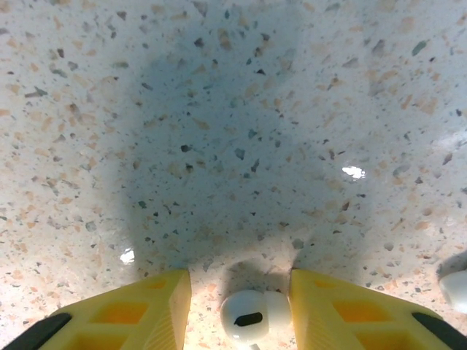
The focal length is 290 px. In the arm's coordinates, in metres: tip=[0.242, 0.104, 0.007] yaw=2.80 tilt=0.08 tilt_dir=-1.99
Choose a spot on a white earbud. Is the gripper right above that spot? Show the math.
White earbud: at (252, 317)
Spot straight below the gripper: (238, 283)
Gap right in the image ≈ 0.004 m
Gap up in the image ≈ -0.003 m
Image right, in the arm's axes = (cos(yaw), sin(yaw)) = (cos(2.80), sin(2.80)) = (-0.942, 0.335)
Image up, in the arm's axes = (-sin(yaw), cos(yaw)) = (-0.335, -0.942)
Move = gap right × image right + gap up × image up = 0.004 × (-0.942, 0.335) + (-0.003) × (-0.335, -0.942) = (-0.003, 0.004) m
New position = tip + move = (0.242, 0.104) + (-0.003, 0.004) = (0.239, 0.108) m
Distance to move = √((-0.003)² + 0.004²) = 0.005 m
Lined up (within 0.02 m)? 0.005 < 0.02, so yes
